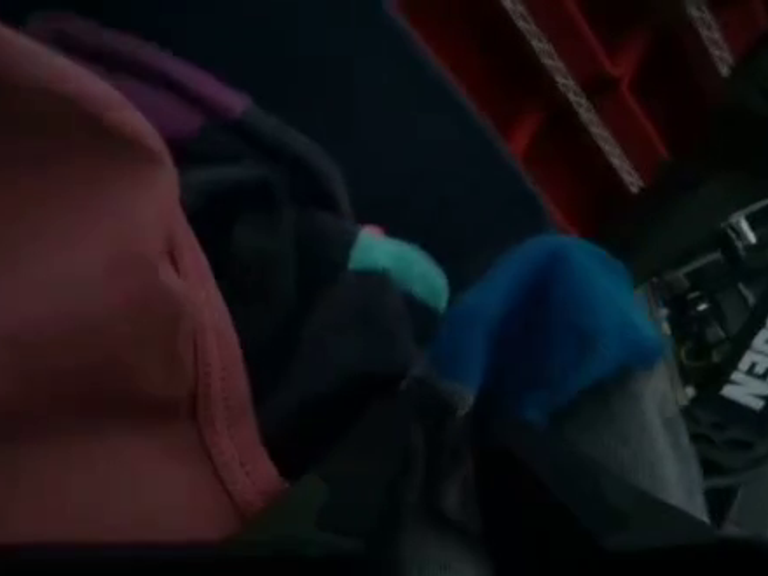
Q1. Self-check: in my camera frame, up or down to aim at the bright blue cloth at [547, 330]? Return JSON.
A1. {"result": "up"}

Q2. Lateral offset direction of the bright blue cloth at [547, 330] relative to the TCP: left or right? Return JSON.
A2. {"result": "right"}

